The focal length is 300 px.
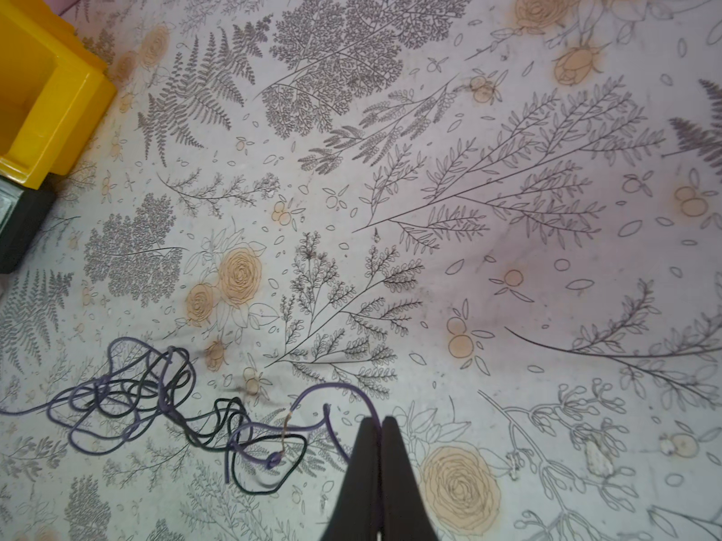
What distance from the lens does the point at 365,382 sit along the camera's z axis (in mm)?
177

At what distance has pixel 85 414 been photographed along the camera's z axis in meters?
0.28

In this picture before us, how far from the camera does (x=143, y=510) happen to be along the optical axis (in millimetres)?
239

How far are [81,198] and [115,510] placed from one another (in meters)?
0.26

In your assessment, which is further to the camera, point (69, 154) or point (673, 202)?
point (69, 154)

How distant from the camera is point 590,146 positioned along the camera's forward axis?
0.14m

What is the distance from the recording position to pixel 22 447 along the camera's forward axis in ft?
1.02

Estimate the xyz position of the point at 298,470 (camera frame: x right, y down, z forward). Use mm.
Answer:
(-37, 113, 189)

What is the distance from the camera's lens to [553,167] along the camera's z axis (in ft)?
0.48

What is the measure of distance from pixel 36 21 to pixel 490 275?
391 millimetres

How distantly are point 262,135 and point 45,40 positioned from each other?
0.20 metres

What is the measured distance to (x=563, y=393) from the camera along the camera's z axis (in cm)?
13.6

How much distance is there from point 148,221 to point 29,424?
224 mm

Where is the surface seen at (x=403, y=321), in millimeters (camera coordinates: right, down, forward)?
(24, 27, 171)

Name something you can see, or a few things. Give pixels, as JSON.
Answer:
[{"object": "cables", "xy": [158, 393]}]

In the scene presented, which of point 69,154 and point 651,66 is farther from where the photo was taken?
point 69,154

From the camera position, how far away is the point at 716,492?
113 mm

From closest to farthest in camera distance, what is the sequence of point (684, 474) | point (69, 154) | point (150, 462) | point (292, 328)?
point (684, 474) < point (292, 328) < point (150, 462) < point (69, 154)
